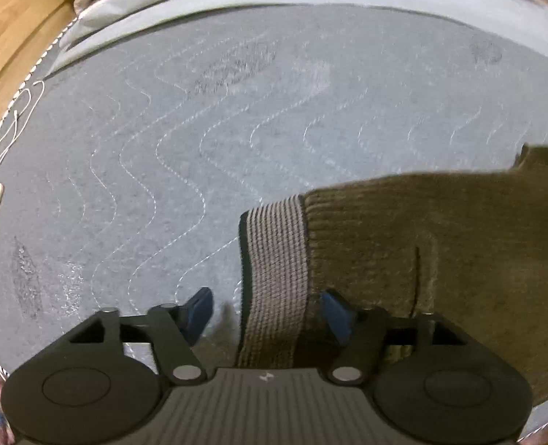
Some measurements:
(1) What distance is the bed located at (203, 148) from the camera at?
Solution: 10.7 inches
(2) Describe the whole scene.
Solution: A dark olive-brown piece of fabric with a ribbed edge lies on a grey quilted surface stitched with wavy lines. White fabric shows along the top, and a wooden surface and a thin white cord are at the upper left. Two black gripper fingers reach in from the bottom edge.
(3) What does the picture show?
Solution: Two black gripper fingers are over a dark olive-brown piece of fabric with a ribbed edge, lying on a grey quilted surface.
